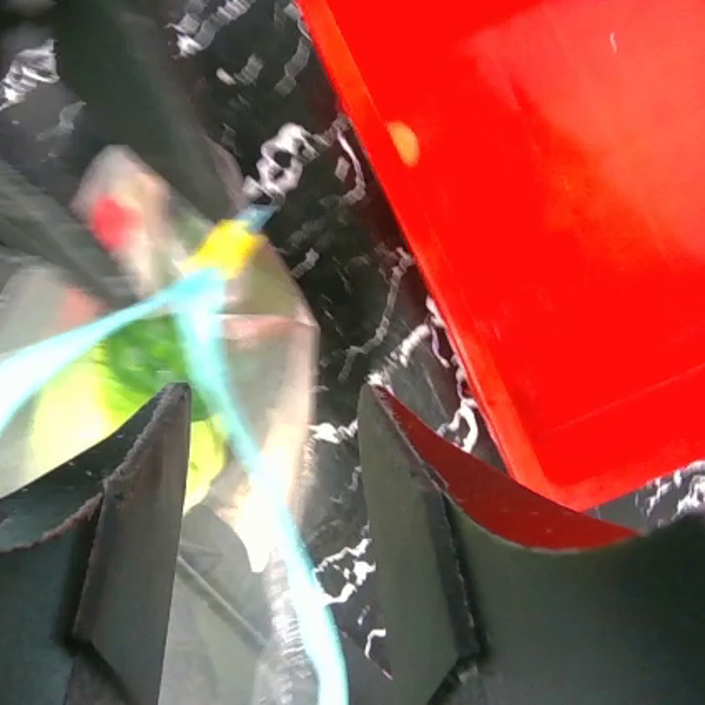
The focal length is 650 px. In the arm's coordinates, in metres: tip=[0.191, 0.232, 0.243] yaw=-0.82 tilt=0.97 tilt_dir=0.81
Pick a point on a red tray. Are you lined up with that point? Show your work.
Red tray: at (591, 69)
Spot straight below the gripper: (317, 386)
Error right in the picture ≈ 0.160 m
Error up in the picture ≈ 0.177 m
Picture right, in the arm's axes = (cos(yaw), sin(yaw)) = (cos(-0.82), sin(-0.82)) = (0.682, -0.731)
Picture up, in the arm's axes = (-sin(yaw), cos(yaw)) = (0.731, 0.682)
Move = error right × picture right + error up × picture up = 0.160 × (0.682, -0.731) + 0.177 × (0.731, 0.682) = (0.239, 0.004) m
Target = tip + move = (0.191, 0.232) + (0.239, 0.004) = (0.430, 0.236) m
Distance to move = √(0.239² + 0.004²) = 0.239 m
Lined up (within 0.02 m)? 0.239 ≥ 0.02, so no
